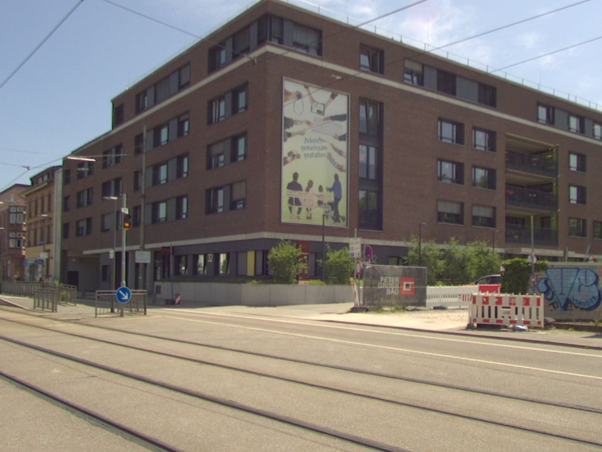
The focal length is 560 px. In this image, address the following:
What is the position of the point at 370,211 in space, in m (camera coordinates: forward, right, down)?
(37.04, 4.63, -0.90)

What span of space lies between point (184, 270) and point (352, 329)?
79.1 ft

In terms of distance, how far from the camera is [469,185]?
138ft

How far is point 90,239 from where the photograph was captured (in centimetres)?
5511

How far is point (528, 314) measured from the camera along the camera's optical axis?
1832cm

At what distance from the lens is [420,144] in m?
39.3

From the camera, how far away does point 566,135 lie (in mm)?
49734

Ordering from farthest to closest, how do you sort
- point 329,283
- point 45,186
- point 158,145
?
point 45,186 → point 158,145 → point 329,283

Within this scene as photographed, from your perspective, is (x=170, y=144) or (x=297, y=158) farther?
(x=170, y=144)

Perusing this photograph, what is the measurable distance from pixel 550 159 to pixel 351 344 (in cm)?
4303

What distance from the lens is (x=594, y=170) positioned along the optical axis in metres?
52.0

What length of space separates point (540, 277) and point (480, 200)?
82.6 feet

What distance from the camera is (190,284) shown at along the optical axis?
1424 inches

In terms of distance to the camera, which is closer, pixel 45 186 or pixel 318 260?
pixel 318 260

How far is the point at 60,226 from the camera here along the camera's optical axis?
64567 mm

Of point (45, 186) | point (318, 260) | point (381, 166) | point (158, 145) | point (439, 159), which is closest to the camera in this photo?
point (318, 260)

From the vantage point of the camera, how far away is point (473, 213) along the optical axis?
4262 centimetres

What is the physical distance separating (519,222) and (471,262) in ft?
51.0

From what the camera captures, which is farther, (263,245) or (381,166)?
(381,166)

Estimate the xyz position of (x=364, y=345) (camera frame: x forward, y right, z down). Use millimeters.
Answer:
(12777, 1477, 2672)

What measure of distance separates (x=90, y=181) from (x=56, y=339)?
45.5 metres

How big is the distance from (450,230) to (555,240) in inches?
542

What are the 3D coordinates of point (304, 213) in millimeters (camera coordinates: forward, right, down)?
(33654, 222, -704)
